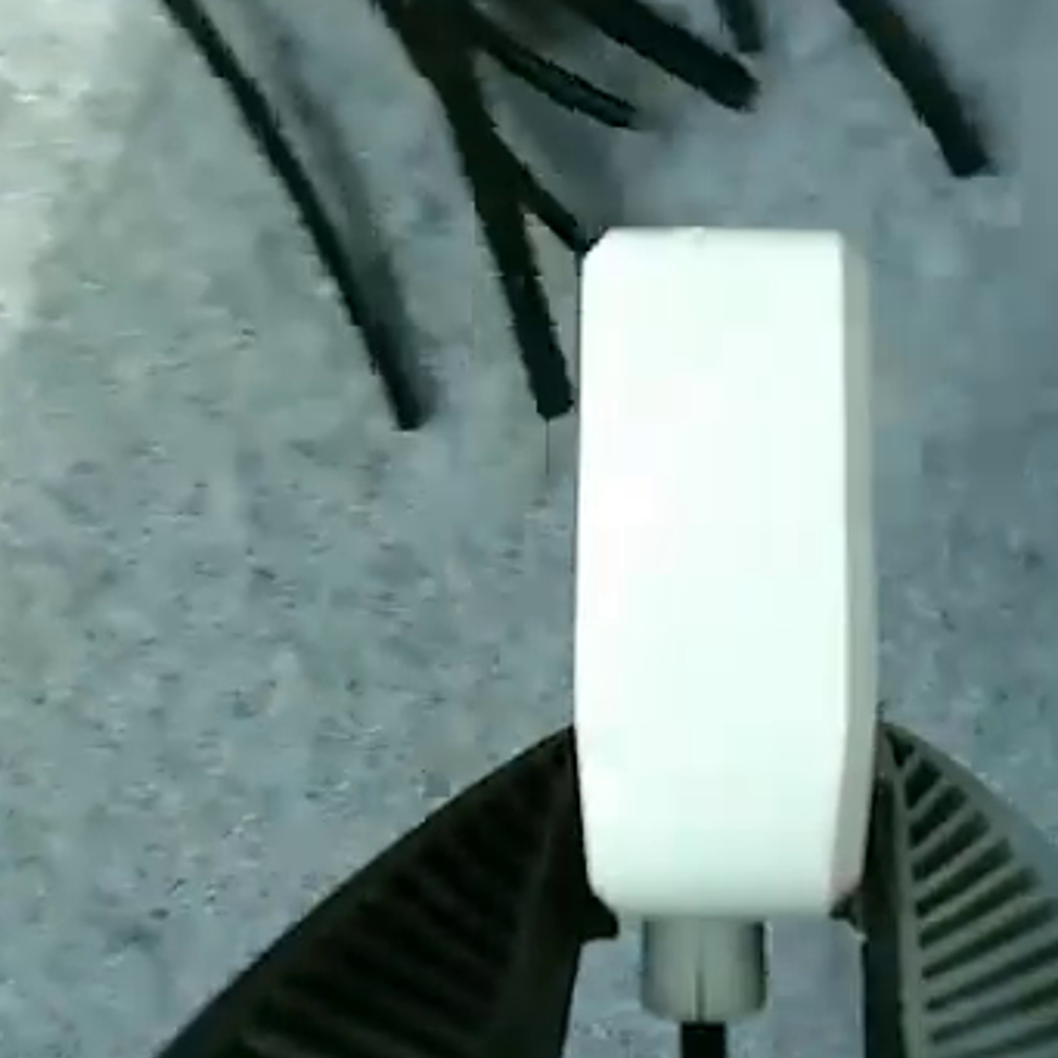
The length of the white plug is about 5 cm.
The white plug has a width of 2 cm.
Measured from the camera, the white plug is 11 cm away.
